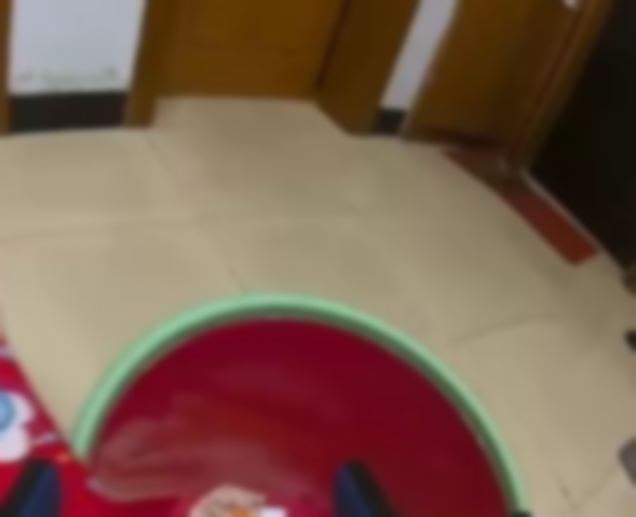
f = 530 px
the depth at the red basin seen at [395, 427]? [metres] 0.334
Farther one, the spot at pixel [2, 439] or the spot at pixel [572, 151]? spot at pixel [572, 151]
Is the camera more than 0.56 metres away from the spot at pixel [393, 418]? No
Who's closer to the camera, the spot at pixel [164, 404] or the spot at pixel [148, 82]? spot at pixel [164, 404]
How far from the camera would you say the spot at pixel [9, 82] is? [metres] 1.194
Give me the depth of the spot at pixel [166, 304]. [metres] 1.020
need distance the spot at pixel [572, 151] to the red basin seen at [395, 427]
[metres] 2.440
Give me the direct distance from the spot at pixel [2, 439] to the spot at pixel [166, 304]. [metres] 0.887
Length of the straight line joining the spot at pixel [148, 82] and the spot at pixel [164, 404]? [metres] 1.374
